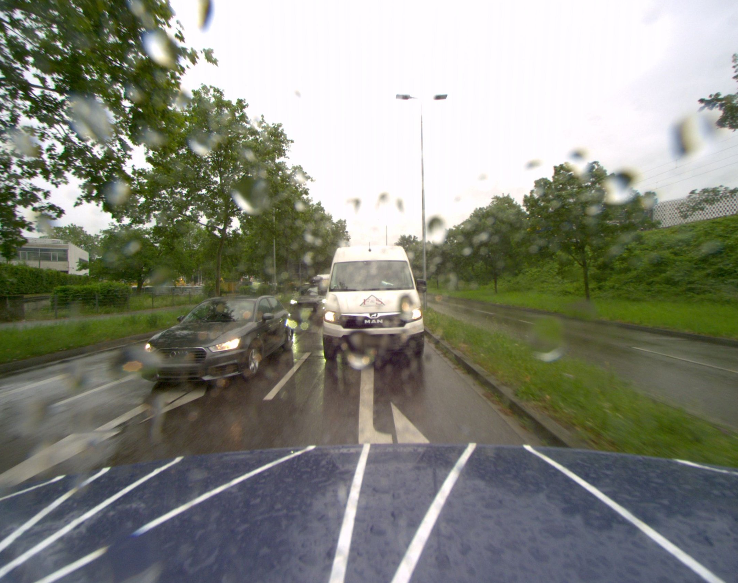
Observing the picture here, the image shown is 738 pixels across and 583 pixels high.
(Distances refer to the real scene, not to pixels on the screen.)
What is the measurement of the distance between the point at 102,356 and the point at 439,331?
9.53 metres

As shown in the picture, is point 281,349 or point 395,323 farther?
point 281,349

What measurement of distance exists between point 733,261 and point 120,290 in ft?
126

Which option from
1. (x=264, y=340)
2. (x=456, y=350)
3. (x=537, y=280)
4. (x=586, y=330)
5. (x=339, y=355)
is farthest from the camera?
(x=537, y=280)

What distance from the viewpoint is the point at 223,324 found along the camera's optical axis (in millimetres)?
5856

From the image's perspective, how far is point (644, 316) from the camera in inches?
477

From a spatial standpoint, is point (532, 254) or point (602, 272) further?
point (532, 254)

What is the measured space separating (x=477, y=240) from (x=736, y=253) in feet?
57.7

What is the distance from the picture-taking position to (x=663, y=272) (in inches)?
839

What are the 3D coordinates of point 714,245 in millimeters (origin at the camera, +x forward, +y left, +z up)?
(18969, -20883, 2807)

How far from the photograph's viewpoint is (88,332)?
33.7 ft

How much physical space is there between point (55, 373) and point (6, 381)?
126 centimetres

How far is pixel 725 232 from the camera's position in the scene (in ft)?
68.8

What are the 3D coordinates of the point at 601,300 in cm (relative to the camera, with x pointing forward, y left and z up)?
(1952, -1448, -54)

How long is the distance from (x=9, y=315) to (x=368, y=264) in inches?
790

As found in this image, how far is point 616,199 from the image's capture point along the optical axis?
771 inches

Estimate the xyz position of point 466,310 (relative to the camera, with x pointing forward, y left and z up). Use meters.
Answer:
(19.30, -6.00, -1.15)

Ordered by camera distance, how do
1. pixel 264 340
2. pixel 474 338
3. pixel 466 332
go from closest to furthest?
1. pixel 264 340
2. pixel 474 338
3. pixel 466 332

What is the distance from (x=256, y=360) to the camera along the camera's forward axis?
18.4 ft

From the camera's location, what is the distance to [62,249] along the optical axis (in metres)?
63.7

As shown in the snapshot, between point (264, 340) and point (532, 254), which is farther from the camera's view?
point (532, 254)

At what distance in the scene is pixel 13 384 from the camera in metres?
6.49

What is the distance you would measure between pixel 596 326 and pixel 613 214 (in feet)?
33.0
